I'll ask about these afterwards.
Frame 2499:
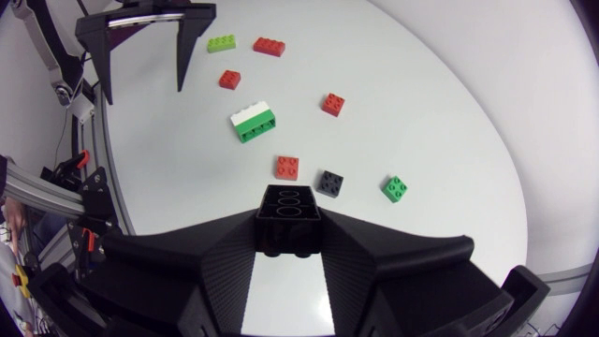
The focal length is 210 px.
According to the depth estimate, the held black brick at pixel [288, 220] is 10.0 centimeters from the camera.
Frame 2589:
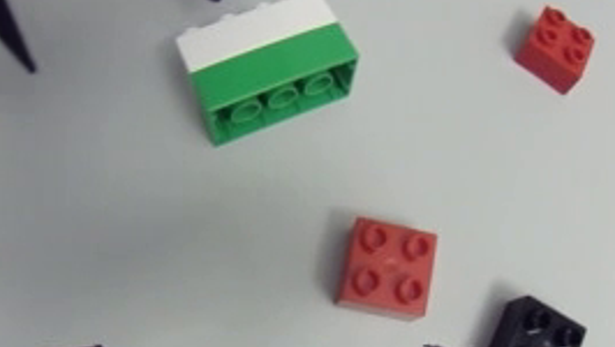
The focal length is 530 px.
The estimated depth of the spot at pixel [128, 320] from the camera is 19.0 centimeters.
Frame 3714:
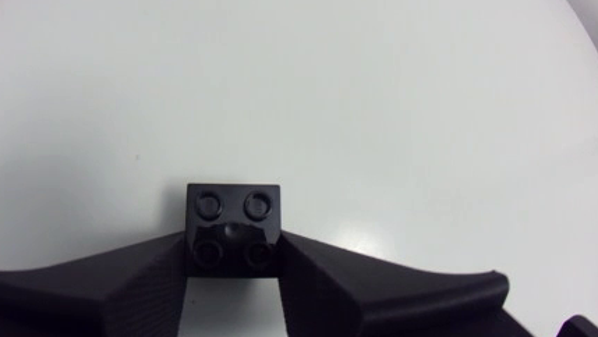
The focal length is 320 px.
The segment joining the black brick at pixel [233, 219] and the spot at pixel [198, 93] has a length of 6.4 centimeters.
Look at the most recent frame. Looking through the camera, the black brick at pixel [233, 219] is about 10.2 centimeters away.
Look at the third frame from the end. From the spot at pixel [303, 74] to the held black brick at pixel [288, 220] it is 36.9 centimeters.
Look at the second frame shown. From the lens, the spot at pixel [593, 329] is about 20.1 centimeters away.
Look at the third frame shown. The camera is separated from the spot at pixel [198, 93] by 13.4 centimeters.
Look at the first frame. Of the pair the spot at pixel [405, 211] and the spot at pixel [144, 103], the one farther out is the spot at pixel [144, 103].
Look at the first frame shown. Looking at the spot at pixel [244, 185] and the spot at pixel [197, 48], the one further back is the spot at pixel [197, 48].
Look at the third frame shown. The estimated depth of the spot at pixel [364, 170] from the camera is 14.6 centimeters.
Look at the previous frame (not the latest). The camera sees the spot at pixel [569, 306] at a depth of 20.4 centimeters.
